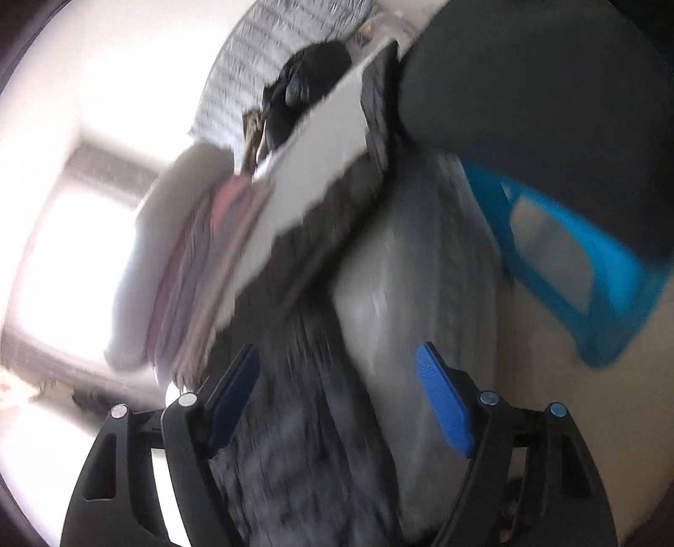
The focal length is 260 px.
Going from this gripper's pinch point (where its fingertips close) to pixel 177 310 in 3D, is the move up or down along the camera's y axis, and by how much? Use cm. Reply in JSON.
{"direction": "down", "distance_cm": 6.7}

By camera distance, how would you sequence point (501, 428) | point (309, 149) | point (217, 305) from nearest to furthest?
point (501, 428), point (309, 149), point (217, 305)

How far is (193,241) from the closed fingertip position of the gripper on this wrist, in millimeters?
787

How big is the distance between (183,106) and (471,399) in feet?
7.972

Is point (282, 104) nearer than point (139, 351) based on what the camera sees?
No

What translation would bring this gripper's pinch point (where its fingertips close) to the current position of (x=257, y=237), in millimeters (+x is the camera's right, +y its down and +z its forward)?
(-238, -163, 596)

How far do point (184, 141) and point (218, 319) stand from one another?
2082 mm

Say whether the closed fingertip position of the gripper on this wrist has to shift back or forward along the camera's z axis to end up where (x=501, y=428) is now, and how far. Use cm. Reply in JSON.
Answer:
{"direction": "back", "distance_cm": 7.2}

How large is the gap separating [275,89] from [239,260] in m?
0.883

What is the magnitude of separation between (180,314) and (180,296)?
0.213ft

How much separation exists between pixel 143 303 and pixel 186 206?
1.175 ft

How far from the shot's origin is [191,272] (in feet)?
2.538

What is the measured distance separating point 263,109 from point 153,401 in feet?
8.560

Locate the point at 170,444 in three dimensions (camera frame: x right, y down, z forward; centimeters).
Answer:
(-4.6, 4.5, 4.9)

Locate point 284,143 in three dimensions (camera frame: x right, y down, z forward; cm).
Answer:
(-22.9, -58.4, 97.0)

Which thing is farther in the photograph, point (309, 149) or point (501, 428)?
point (309, 149)

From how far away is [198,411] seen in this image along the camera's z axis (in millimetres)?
68

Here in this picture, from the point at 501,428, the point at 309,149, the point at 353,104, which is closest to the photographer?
the point at 501,428

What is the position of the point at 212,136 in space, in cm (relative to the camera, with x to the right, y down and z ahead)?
(-110.5, -127.3, 183.4)

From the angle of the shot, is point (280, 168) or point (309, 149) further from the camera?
point (280, 168)

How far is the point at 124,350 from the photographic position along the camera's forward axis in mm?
663

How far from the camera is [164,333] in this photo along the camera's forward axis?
765mm

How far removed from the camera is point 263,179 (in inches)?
30.80

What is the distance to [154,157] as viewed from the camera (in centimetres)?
200.3

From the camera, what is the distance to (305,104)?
93.0 cm

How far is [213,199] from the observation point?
0.740 meters

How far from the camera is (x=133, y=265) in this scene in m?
0.630
